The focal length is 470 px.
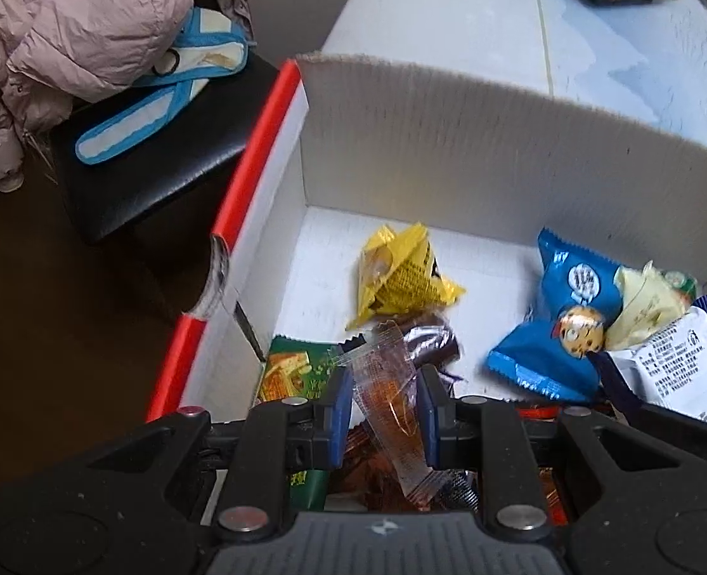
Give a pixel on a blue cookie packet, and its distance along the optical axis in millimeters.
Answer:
(566, 312), 215 millimeters

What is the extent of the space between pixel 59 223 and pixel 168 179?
63.7cm

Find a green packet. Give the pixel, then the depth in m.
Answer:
(293,369), 0.221 m

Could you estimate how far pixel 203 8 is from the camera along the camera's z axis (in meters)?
0.803

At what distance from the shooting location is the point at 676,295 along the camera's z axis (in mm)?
193

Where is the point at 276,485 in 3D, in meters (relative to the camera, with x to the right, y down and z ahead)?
(-0.012, 0.031, 0.070)

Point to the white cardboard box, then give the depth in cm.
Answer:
(452, 141), 21.4 cm

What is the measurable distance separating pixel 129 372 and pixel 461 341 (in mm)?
867

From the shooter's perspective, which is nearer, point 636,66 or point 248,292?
point 248,292

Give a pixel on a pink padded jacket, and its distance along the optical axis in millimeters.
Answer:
[90,1], 545 millimeters

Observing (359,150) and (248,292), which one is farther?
(359,150)

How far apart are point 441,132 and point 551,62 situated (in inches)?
9.20

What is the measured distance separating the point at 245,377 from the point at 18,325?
107.9cm

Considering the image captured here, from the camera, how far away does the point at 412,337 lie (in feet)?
0.701

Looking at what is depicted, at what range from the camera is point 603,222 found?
0.236 metres

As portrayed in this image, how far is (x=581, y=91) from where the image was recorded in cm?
34.3

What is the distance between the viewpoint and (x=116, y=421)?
87.1cm

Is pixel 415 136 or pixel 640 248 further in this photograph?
pixel 640 248

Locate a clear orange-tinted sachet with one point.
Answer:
(392, 395)

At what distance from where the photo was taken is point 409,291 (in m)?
0.230

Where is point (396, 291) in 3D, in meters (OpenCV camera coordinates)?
(0.021, 0.002, 0.229)

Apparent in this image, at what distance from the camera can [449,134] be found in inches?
8.32

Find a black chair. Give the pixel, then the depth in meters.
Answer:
(148, 166), 0.681 meters
